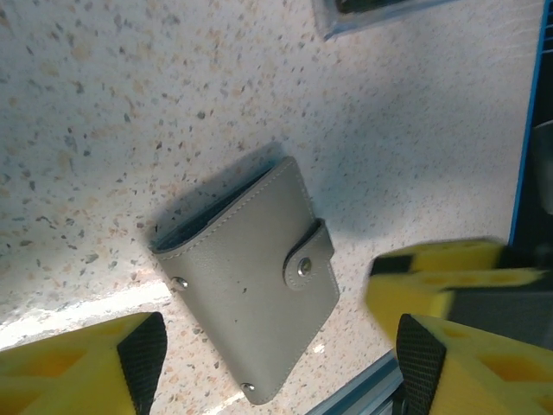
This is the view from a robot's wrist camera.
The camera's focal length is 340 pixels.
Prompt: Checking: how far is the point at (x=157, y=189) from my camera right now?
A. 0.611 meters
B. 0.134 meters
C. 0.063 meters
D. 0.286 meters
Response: B

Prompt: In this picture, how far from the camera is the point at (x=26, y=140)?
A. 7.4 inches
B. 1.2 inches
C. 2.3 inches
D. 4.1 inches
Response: D

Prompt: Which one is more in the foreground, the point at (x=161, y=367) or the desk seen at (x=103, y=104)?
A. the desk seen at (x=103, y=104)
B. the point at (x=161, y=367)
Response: B

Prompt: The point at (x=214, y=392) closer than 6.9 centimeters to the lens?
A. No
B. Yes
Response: A

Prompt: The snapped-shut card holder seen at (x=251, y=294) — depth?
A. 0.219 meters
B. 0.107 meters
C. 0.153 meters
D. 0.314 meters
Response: C

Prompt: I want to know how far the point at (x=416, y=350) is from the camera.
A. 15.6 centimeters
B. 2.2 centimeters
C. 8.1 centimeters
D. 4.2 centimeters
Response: C

